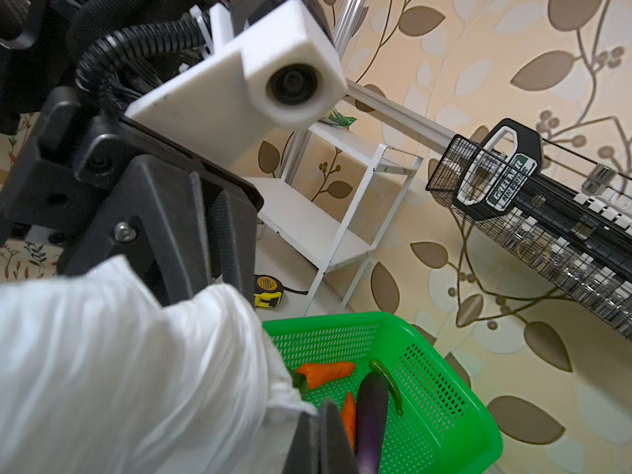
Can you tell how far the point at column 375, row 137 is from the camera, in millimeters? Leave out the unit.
762

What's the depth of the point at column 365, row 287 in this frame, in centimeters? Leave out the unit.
77.1

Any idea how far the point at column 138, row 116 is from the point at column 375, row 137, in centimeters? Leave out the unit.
69.5

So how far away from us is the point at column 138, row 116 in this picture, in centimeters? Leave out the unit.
12.5

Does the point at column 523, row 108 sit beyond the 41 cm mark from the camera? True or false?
True.

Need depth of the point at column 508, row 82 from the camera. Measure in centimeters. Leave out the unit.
57.2

